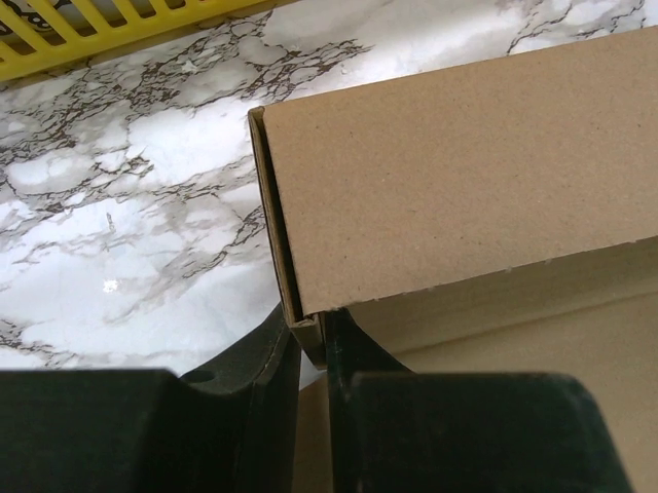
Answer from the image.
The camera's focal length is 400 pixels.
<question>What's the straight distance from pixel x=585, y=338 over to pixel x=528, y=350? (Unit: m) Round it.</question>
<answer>0.02 m</answer>
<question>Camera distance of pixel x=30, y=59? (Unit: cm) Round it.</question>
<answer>19 cm</answer>
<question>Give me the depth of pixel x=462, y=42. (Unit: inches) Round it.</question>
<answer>8 in</answer>
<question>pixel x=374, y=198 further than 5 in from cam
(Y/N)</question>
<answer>N</answer>
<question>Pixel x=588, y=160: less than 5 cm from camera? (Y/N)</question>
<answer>N</answer>
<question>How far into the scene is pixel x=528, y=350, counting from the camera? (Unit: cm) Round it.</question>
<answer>16 cm</answer>
